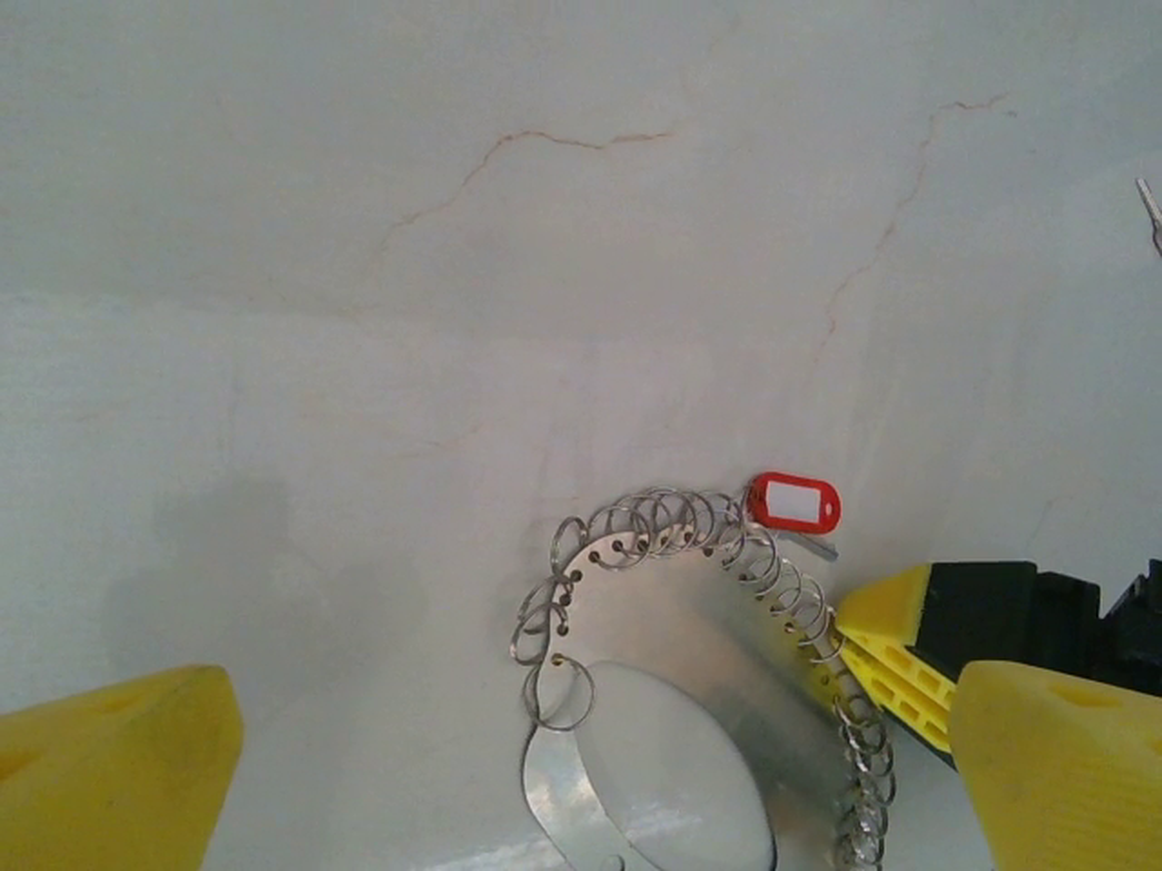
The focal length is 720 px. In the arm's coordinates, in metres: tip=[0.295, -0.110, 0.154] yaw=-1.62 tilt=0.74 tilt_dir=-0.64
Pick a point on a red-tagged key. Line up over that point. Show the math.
Red-tagged key: at (794, 503)
Where the gripper would land: (386, 611)
Offset right in the image ~ 0.160 m
Offset up in the image ~ 0.034 m
Image right, in the arm's axes = (cos(yaw), sin(yaw)) = (cos(-1.62), sin(-1.62)) = (-0.049, -0.999)
Image up, in the arm's axes = (-sin(yaw), cos(yaw)) = (0.999, -0.049)
Move = offset right * image right + offset up * image up = 0.160 * (-0.049, -0.999) + 0.034 * (0.999, -0.049) = (0.026, -0.162) m
Goal = tip + move = (0.295, -0.110) + (0.026, -0.162) = (0.321, -0.272) m
Length of the move = sqrt(0.026**2 + (-0.162)**2) = 0.164 m
Lined up before moving (within 0.02 m)? 0.164 >= 0.02, so no
